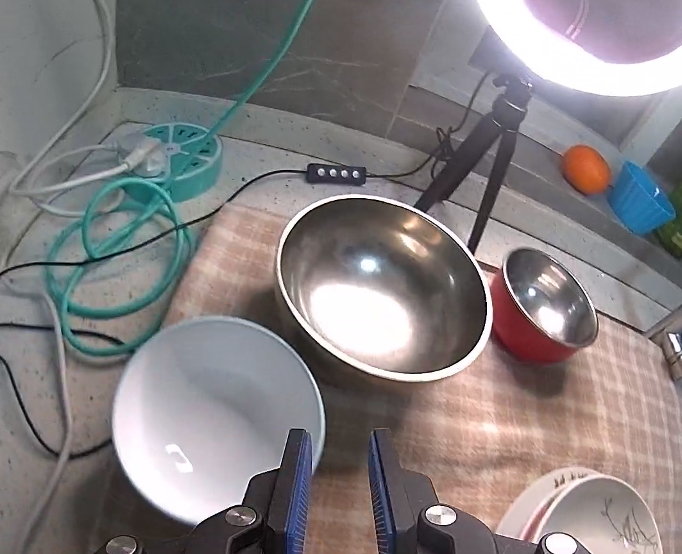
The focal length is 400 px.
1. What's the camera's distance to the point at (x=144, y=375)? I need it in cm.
18.5 cm.
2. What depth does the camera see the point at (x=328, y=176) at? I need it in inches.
17.4 in.
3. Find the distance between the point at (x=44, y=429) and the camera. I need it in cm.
21.2 cm.
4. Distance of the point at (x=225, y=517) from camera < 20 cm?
Yes.
